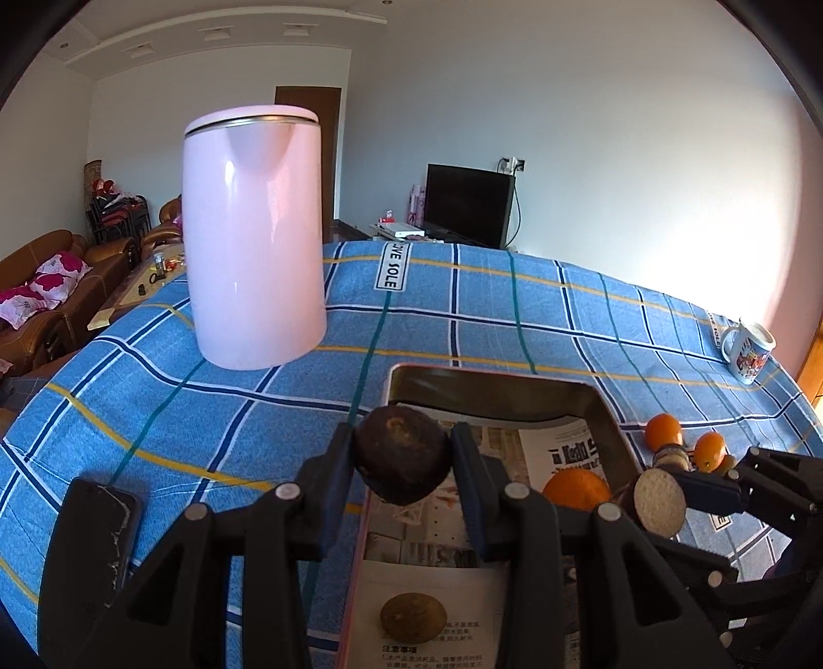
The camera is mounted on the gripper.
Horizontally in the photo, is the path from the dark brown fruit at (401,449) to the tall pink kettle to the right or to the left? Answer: Left
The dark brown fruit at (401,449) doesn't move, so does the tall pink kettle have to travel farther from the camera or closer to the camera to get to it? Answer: Closer
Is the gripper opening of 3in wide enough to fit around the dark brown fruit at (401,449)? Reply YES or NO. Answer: YES
